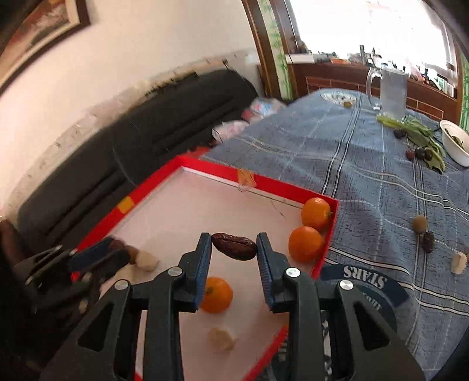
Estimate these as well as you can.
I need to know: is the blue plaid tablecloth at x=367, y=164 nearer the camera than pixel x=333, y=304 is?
nope
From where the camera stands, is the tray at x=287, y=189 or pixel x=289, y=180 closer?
the tray at x=287, y=189
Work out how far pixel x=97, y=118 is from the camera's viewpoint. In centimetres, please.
~71.8 centimetres
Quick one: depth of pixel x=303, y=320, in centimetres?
~4.8 centimetres
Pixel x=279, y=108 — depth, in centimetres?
~89.7 centimetres
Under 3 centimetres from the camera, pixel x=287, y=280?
nope
